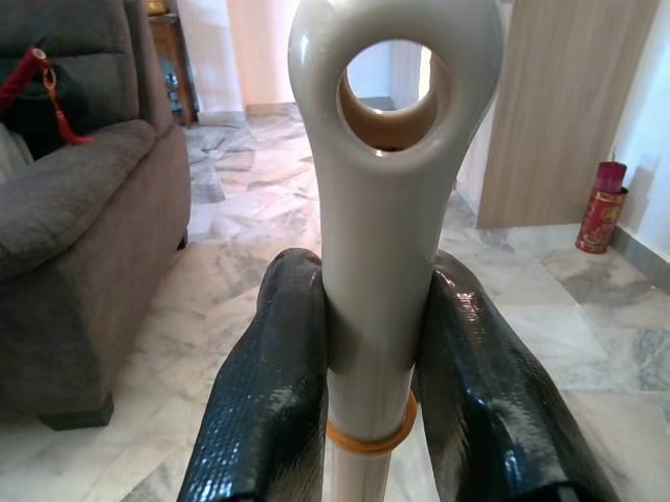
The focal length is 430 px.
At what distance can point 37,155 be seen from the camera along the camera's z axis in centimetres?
101.3

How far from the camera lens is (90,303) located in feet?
2.756

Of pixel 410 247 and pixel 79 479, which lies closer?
pixel 410 247

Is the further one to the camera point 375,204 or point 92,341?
point 92,341

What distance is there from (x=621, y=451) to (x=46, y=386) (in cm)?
115.5

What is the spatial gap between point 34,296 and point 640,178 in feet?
5.386

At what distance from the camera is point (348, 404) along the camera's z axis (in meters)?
0.096

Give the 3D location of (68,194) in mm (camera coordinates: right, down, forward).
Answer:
(-523, -109, 824)

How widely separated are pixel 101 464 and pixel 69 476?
5.8 centimetres

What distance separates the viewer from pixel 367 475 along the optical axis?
11.8cm

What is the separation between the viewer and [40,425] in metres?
0.965

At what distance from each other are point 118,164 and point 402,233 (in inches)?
40.58

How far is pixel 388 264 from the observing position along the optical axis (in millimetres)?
71

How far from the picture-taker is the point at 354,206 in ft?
0.215

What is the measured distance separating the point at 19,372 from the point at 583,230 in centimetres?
160.2

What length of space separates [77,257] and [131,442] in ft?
1.369

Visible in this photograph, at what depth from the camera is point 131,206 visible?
98.5cm

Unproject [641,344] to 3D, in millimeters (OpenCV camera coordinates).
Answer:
(772, 240, 1089)

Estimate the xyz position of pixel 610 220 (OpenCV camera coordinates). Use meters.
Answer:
(0.874, -0.098, 1.370)

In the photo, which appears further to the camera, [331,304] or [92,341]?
[92,341]

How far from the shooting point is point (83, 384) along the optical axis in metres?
0.861

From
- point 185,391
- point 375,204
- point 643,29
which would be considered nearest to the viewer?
point 375,204

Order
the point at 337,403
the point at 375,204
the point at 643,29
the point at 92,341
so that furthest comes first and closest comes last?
1. the point at 643,29
2. the point at 92,341
3. the point at 337,403
4. the point at 375,204
